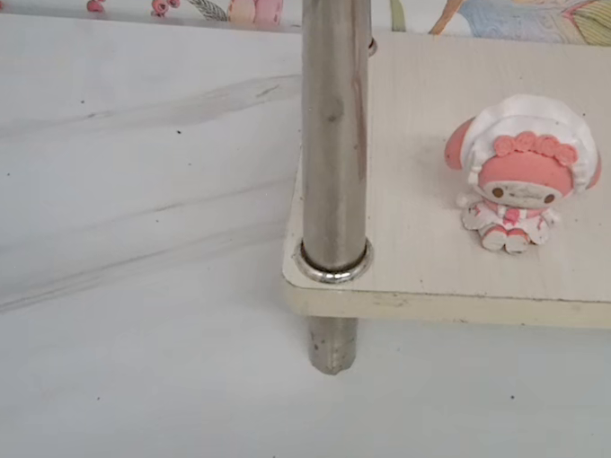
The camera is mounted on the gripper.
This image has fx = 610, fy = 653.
Measured across, the whitish round-headed figurine at (525, 152) comes to 60 mm.
